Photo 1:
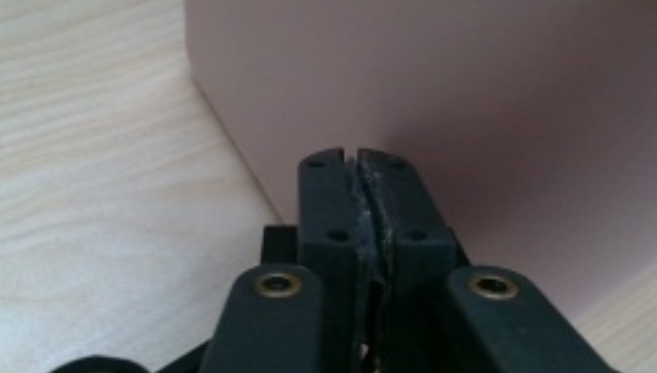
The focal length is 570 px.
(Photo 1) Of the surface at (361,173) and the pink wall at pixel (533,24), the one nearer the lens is the pink wall at pixel (533,24).
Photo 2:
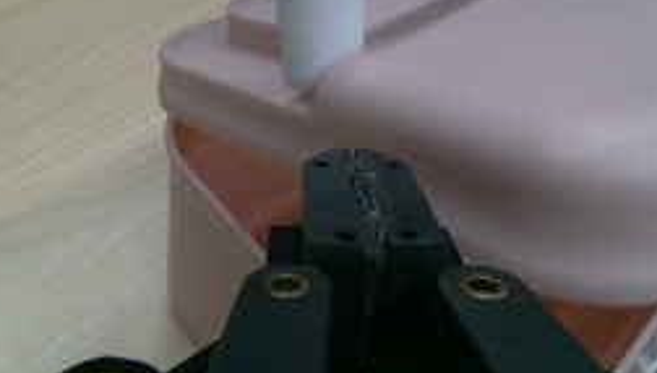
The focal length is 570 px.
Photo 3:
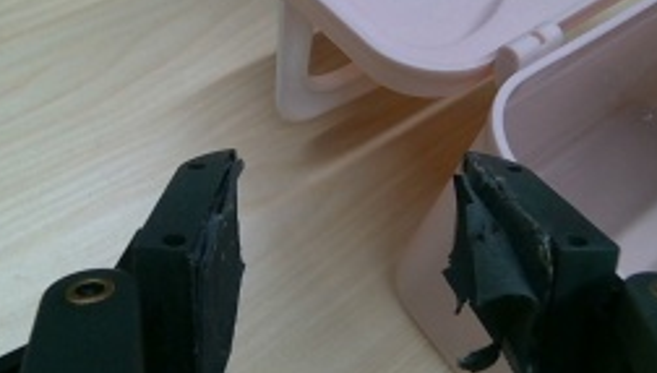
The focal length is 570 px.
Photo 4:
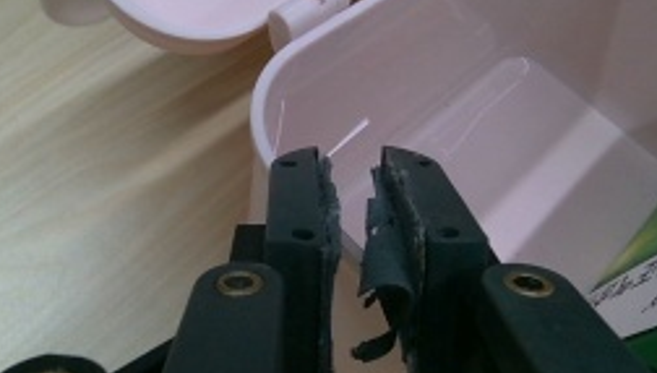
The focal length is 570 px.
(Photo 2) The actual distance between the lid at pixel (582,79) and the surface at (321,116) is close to 2.3 inches.
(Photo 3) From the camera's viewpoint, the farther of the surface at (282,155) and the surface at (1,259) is the surface at (282,155).
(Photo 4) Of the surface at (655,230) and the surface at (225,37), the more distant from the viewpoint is the surface at (655,230).
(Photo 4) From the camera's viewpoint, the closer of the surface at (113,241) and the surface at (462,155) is the surface at (113,241).
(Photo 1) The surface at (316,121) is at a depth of 4.9 inches.
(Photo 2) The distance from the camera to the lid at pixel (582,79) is 5.0 inches.
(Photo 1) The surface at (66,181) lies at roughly 6.5 inches from the camera.
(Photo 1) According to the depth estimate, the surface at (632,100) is 2.6 inches from the camera.
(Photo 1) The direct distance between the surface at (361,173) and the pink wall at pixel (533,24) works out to 1.7 inches.
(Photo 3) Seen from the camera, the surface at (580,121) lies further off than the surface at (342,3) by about 5.0 inches.
